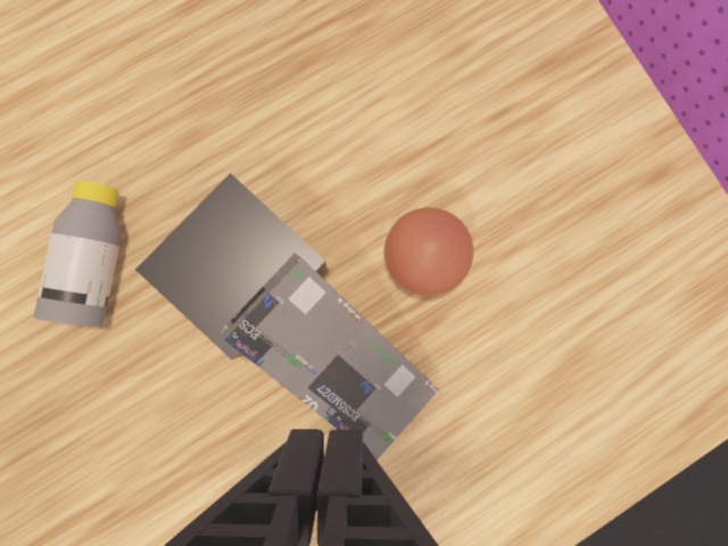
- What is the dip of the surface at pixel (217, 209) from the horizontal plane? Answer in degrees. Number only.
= 0
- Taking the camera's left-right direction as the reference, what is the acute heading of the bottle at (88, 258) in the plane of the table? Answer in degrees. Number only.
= 81
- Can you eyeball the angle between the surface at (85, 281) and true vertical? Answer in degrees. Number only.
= 51
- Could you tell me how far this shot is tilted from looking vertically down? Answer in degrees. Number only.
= 6
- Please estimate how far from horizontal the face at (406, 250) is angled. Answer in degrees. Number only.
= 38
